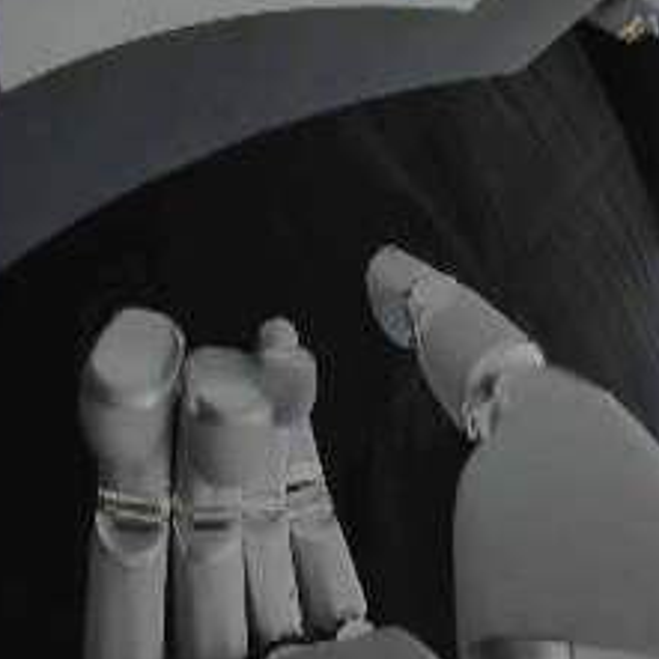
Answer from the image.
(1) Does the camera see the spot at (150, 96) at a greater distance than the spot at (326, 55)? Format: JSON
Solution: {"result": false}
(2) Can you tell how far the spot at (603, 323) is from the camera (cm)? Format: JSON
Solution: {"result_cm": 138.9}
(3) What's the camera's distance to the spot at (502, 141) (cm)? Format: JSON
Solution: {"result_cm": 124.3}
